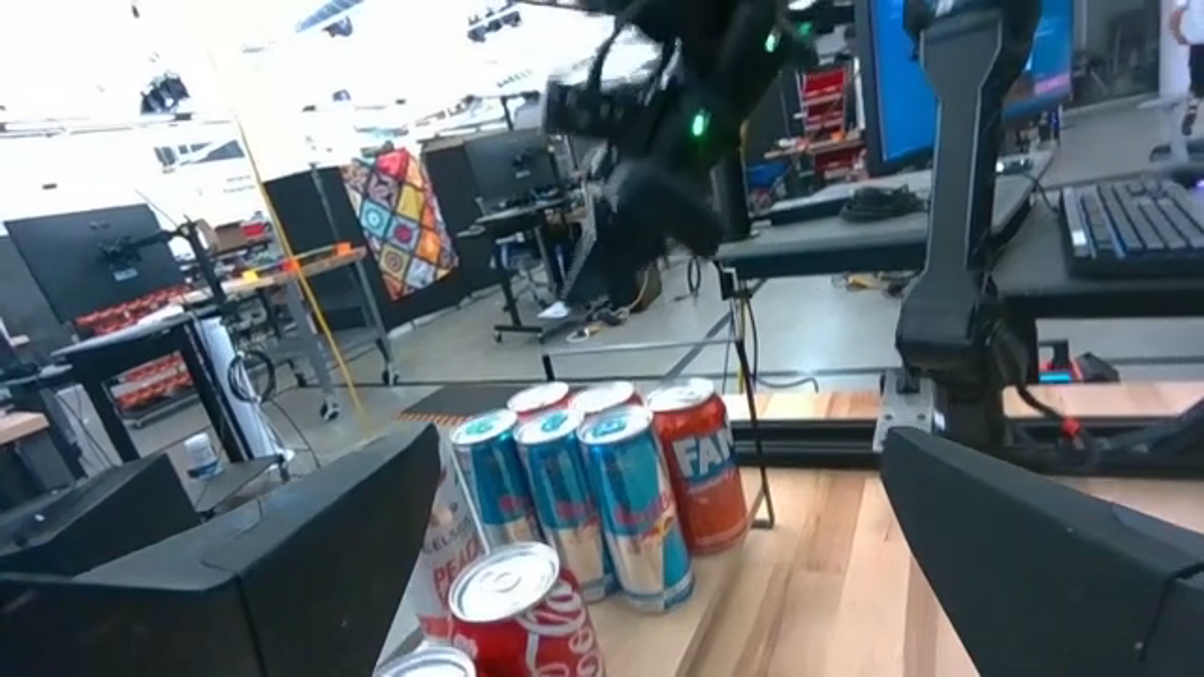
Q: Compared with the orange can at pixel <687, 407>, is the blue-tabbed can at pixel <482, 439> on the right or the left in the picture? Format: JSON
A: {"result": "left"}
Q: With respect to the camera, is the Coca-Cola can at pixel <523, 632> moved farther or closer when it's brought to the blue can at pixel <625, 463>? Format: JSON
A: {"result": "farther"}
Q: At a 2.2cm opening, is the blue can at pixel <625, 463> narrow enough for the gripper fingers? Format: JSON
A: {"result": false}
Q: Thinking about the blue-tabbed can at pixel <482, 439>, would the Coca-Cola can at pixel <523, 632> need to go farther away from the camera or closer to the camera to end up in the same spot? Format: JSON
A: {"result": "farther"}
